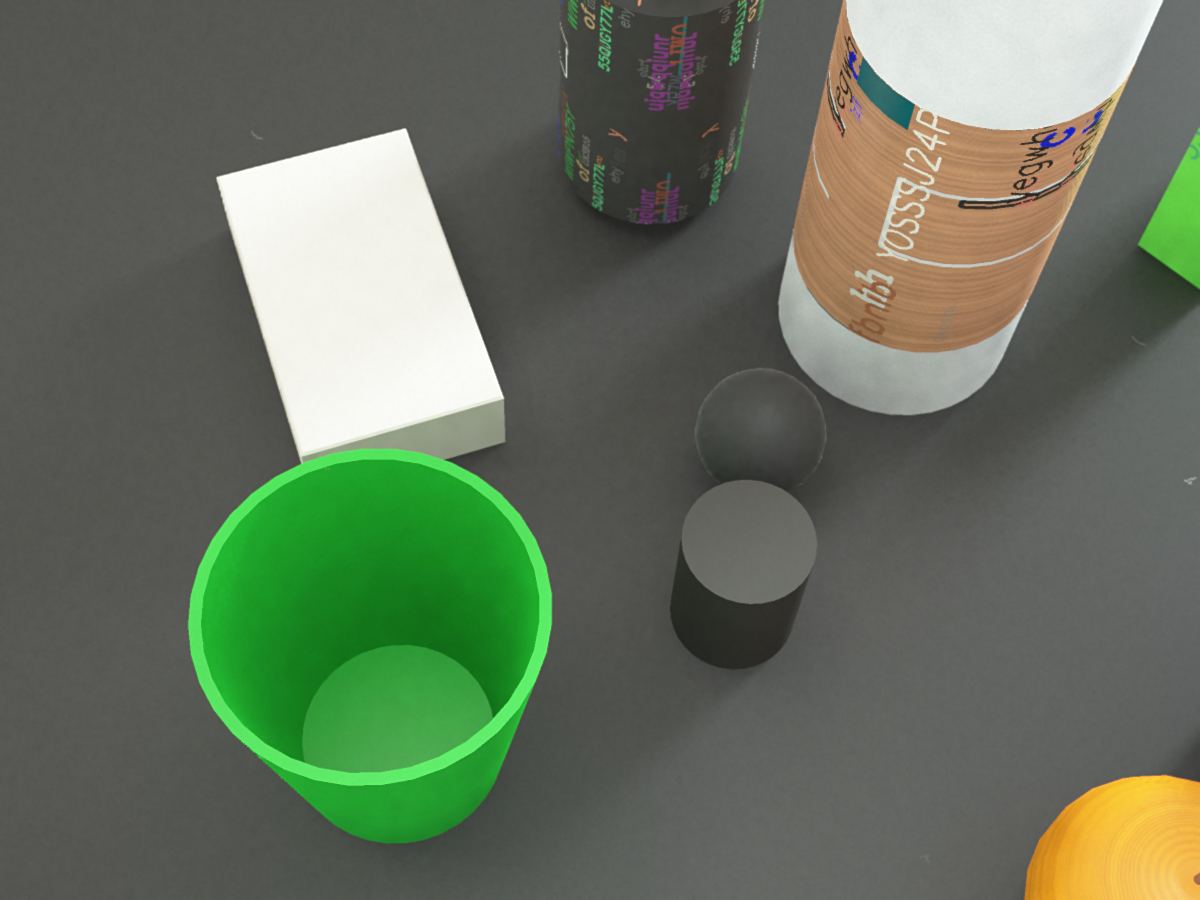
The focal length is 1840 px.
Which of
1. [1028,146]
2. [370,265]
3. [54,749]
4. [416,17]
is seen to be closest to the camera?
[1028,146]

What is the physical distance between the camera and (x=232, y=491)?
1.869 ft

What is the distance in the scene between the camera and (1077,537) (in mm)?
571

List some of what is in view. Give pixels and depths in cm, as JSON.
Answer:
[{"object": "ball", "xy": [761, 429], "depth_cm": 54.2}, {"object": "box", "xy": [362, 303], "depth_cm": 56.7}]

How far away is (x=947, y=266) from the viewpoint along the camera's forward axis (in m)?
0.510

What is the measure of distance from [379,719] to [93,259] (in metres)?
0.189

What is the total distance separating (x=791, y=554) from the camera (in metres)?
0.509

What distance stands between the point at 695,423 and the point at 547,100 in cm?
13.5

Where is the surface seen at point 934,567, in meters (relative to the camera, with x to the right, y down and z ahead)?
(0.103, 0.036, 0.565)

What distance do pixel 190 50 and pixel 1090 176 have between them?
0.316 m

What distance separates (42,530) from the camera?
0.562 metres

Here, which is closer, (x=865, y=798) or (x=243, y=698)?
(x=243, y=698)

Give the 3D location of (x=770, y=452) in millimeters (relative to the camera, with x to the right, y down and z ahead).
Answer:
(50, 1, 542)

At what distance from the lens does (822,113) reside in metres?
0.511

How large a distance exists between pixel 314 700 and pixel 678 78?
0.694 feet

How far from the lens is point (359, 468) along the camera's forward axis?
46.7 cm

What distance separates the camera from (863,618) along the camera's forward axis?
55.7cm

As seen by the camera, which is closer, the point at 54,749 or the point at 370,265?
the point at 54,749
